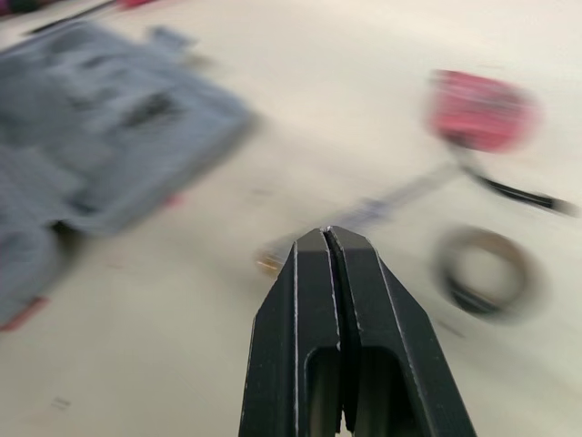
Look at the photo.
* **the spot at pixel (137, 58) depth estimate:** 288mm.
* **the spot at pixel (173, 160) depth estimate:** 221mm.
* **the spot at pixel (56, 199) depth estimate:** 190mm.
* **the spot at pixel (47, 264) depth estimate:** 172mm.
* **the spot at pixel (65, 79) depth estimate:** 274mm.
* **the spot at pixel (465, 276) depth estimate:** 176mm.
